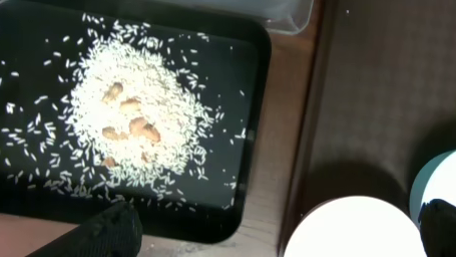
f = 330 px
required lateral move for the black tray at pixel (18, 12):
Left
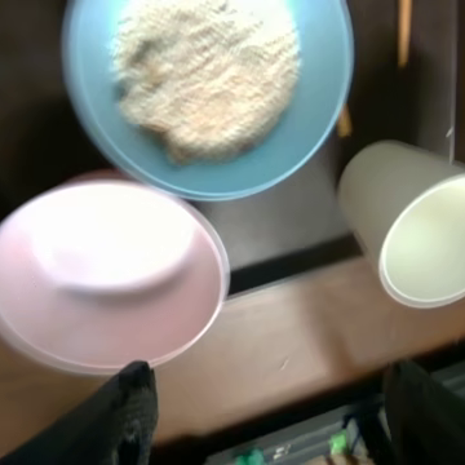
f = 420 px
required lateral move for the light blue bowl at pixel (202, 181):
Left
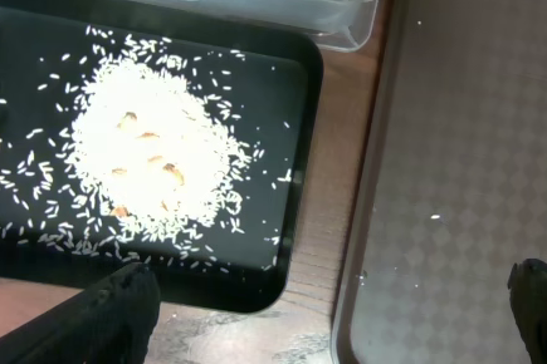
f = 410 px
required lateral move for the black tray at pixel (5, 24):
Left
